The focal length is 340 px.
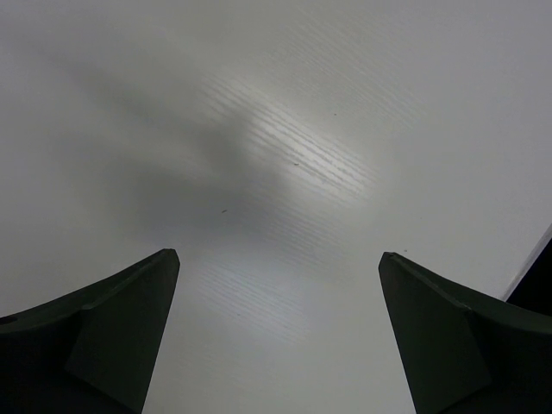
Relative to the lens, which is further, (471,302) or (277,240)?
(277,240)

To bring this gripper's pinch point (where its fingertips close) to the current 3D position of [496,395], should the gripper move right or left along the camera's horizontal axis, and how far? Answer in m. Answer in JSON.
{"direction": "right", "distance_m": 0.047}

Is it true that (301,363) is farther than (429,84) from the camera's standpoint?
Yes

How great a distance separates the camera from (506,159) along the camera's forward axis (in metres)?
0.288

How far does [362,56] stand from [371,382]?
291 millimetres

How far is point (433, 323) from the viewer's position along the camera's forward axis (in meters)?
0.097

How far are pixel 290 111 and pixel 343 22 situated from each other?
0.074 meters

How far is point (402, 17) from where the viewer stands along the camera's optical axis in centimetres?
24.9

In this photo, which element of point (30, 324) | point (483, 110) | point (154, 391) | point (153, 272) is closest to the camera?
point (30, 324)

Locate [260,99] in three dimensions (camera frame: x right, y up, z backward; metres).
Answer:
(-0.016, 0.082, -0.250)

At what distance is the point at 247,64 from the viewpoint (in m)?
0.243

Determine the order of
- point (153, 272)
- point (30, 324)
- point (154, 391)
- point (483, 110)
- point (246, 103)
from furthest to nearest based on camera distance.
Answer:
1. point (154, 391)
2. point (483, 110)
3. point (246, 103)
4. point (153, 272)
5. point (30, 324)

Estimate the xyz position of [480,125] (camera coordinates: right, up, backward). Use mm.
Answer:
(164, 71, -277)

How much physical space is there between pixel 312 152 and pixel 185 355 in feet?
0.668

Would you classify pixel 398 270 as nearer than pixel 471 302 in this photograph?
No

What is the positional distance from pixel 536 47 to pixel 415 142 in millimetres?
121

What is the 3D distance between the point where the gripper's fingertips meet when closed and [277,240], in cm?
12.9

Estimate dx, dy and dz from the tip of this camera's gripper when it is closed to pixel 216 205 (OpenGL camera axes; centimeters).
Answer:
(-4.9, 2.6, -11.6)

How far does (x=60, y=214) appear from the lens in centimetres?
25.0

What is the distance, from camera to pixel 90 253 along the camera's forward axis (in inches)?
10.23

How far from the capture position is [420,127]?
0.271 m

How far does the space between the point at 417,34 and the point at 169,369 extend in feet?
1.113

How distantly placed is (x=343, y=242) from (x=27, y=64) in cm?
26.2

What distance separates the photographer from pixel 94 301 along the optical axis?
0.089 metres

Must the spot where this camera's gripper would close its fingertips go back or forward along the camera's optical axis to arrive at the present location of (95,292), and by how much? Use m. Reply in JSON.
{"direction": "back", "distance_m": 0.053}

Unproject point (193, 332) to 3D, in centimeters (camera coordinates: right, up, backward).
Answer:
(-7.5, -10.3, -28.7)

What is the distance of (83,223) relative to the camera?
25.4 centimetres
